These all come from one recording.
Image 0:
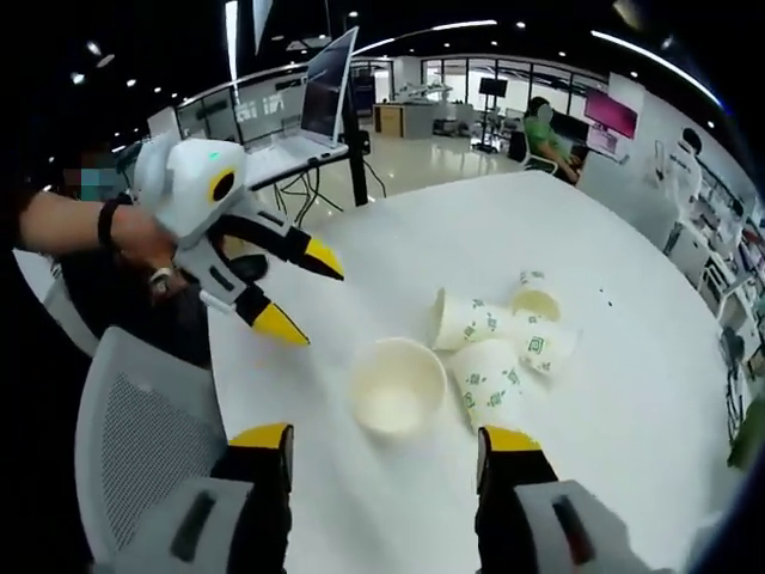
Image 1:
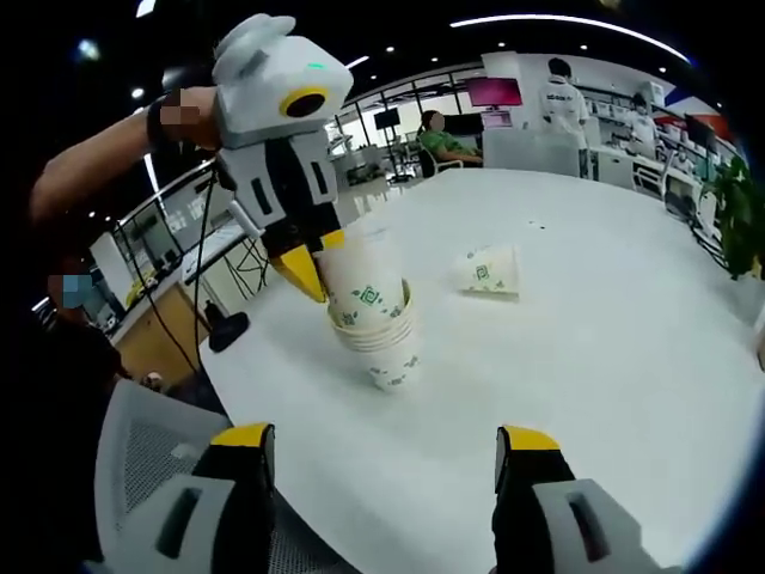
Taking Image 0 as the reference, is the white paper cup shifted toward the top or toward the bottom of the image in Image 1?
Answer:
Toward the top
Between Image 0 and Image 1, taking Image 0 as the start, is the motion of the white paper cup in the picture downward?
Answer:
No
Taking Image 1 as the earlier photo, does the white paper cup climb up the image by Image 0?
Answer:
No
